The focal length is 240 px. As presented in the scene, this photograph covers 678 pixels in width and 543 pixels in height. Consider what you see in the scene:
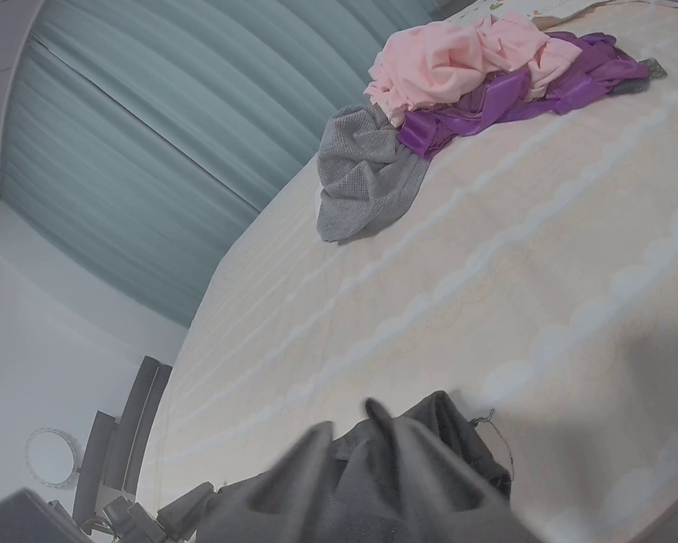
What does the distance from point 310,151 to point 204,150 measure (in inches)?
25.29

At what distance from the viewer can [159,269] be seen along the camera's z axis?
184.3cm

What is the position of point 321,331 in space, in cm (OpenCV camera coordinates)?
(-1.7, 5.9, 23.6)

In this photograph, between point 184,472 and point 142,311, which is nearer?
point 184,472

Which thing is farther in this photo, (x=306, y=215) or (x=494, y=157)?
(x=306, y=215)

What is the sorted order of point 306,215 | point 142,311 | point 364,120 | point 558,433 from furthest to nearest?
point 142,311, point 306,215, point 364,120, point 558,433

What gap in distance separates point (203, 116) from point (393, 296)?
157.0 centimetres

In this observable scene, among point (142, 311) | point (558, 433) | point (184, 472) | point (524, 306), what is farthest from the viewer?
point (142, 311)

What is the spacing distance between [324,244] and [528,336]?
291mm

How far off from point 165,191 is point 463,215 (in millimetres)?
1852

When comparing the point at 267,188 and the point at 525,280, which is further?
the point at 267,188

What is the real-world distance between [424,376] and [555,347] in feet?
0.243

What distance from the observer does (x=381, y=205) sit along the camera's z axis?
0.808 ft

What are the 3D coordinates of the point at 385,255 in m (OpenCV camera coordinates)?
(0.045, -0.015, 0.231)

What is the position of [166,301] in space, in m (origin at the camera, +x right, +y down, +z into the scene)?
(-1.670, 0.253, 2.082)

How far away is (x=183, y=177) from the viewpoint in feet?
4.570

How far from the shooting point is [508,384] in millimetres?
95

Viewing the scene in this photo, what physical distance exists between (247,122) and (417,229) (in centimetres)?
142.0

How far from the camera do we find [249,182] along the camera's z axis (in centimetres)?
146.0

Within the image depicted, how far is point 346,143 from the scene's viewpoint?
26.4 cm

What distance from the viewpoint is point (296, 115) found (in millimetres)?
1238

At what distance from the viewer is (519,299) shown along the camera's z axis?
0.377 feet

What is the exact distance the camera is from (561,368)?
3.14 inches
